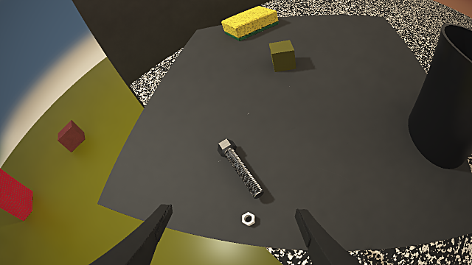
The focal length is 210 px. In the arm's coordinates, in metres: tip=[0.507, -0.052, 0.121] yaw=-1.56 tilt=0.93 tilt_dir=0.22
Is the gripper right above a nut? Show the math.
Nut: pixel (246, 216)
Going straight down, the gripper lands at: (256, 235)
Gap right in the picture: about -0.008 m
Gap up in the picture: about 0.017 m
Picture right, in the arm's axes = (cos(yaw), sin(yaw)) = (cos(-1.56), sin(-1.56)) = (0.011, -1.000)
Picture up, in the arm's axes = (-sin(yaw), cos(yaw)) = (1.000, 0.011)
Move = gap right * picture right + gap up * picture up = -0.008 * (0.011, -1.000) + 0.017 * (1.000, 0.011) = (0.017, 0.008) m
New position = tip + move = (0.507, -0.052) + (0.017, 0.008) = (0.524, -0.044) m
Distance to move = sqrt(0.017^2 + 0.008^2) = 0.019 m
Lined up (within 0.02 m)? 0.019 < 0.02, so yes
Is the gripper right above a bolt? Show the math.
Bolt: pixel (240, 168)
Going straight down, the gripper lands at: (256, 235)
Gap right in the picture: about -0.011 m
Gap up in the picture: about 0.058 m
Picture right, in the arm's axes = (cos(yaw), sin(yaw)) = (cos(-1.56), sin(-1.56)) = (0.011, -1.000)
Picture up, in the arm's axes = (-sin(yaw), cos(yaw)) = (1.000, 0.011)
Move = gap right * picture right + gap up * picture up = -0.011 * (0.011, -1.000) + 0.058 * (1.000, 0.011) = (0.058, 0.012) m
New position = tip + move = (0.507, -0.052) + (0.058, 0.012) = (0.565, -0.040) m
Distance to move = sqrt(0.058^2 + 0.012^2) = 0.059 m
Lined up (within 0.02 m)? 0.059 >= 0.02, so no
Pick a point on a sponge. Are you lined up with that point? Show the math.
Sponge: pixel (250, 23)
Going straight down, the gripper lands at: (256, 235)
Gap right in the picture: about 0.007 m (measured parallel to the ground, though from here the point appears left of the landing spot)
Gap up in the picture: about 0.332 m
Picture right, in the arm's axes = (cos(yaw), sin(yaw)) = (cos(-1.56), sin(-1.56)) = (0.011, -1.000)
Picture up, in the arm's axes = (-sin(yaw), cos(yaw)) = (1.000, 0.011)
Move = gap right * picture right + gap up * picture up = 0.007 * (0.011, -1.000) + 0.332 * (1.000, 0.011) = (0.332, -0.003) m
New position = tip + move = (0.507, -0.052) + (0.332, -0.003) = (0.839, -0.055) m
Distance to move = sqrt(0.332^2 + (-0.003)^2) = 0.332 m
Lined up (within 0.02 m)? 0.332 >= 0.02, so no
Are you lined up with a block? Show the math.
Block: pixel (282, 56)
Going straight down, the gripper lands at: (256, 235)
Gap right in the picture: about 0.045 m
Gap up in the picture: about 0.205 m
Picture right, in the arm's axes = (cos(yaw), sin(yaw)) = (cos(-1.56), sin(-1.56)) = (0.011, -1.000)
Picture up, in the arm's axes = (-sin(yaw), cos(yaw)) = (1.000, 0.011)
Move = gap right * picture right + gap up * picture up = 0.045 * (0.011, -1.000) + 0.205 * (1.000, 0.011) = (0.205, -0.043) m
New position = tip + move = (0.507, -0.052) + (0.205, -0.043) = (0.712, -0.095) m
Distance to move = sqrt(0.205^2 + (-0.043)^2) = 0.209 m
Lined up (within 0.02 m)? 0.209 >= 0.02, so no
